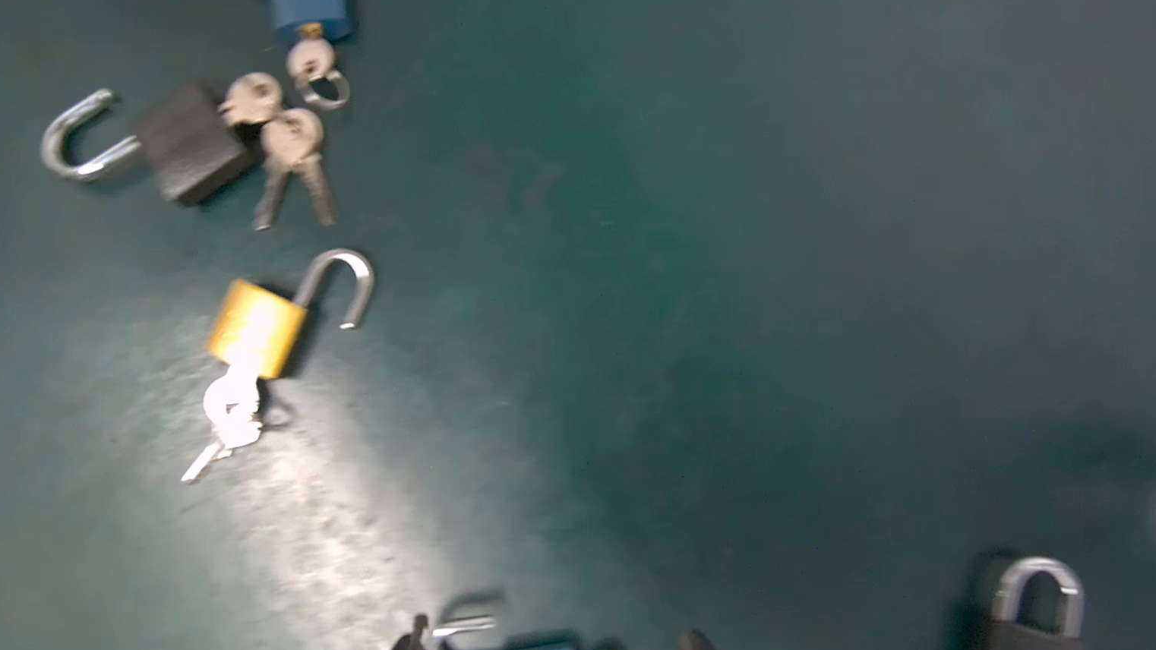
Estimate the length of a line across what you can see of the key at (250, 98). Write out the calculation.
True span ≈ 2.0 cm
Edges: (223, 101), (282, 96)
Apparent span = √((282 − 223)² + (101 − 96)²) = 59 px
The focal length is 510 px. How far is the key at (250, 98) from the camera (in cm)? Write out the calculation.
Depth = focal length × true span ÷ apparent span = 510 × 2.0 ÷ 59 = 17.3 cm
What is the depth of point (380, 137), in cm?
18.3
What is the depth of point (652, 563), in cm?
17.7
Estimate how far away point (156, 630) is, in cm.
17.1
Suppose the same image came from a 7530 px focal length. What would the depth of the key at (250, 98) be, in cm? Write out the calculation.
Depth = focal length × true span ÷ apparent span = 7530 × 2.0 ÷ 59 = 255.3 cm
